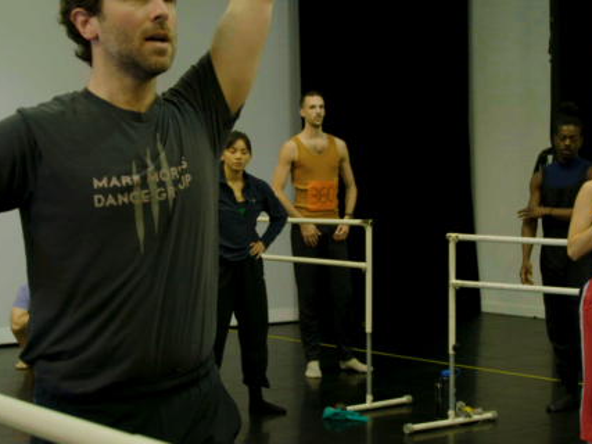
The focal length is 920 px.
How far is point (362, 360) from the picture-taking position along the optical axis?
225 inches

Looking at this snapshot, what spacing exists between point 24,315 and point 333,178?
1940 mm

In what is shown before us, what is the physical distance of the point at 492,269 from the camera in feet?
26.3

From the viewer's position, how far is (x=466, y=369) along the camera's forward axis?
5.34 meters

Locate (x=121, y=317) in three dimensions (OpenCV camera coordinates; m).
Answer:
(-0.25, 0.14, 1.33)

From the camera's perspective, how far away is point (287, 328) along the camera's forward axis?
7462 millimetres

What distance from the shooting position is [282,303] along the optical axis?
25.5 feet

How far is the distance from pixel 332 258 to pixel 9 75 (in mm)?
2925

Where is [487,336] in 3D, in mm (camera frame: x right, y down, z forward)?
(1377, 823, 6637)

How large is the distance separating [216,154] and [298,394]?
333 cm

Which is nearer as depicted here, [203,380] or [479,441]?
[203,380]

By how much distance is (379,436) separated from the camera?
12.7ft

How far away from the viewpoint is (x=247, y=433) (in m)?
3.94

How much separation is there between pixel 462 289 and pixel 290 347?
2147 millimetres

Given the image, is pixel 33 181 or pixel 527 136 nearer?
pixel 33 181

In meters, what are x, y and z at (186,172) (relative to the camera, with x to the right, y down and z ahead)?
(-0.17, -0.08, 1.41)

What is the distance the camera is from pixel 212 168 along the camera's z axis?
4.93 ft

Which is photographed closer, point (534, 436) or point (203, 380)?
point (203, 380)

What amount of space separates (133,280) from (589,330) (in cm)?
236

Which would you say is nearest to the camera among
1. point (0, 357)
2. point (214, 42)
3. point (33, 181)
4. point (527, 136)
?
point (33, 181)

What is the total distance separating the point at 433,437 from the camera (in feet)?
12.6

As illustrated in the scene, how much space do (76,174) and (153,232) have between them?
0.14 meters

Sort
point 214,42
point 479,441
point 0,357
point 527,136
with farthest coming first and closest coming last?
point 527,136, point 0,357, point 479,441, point 214,42
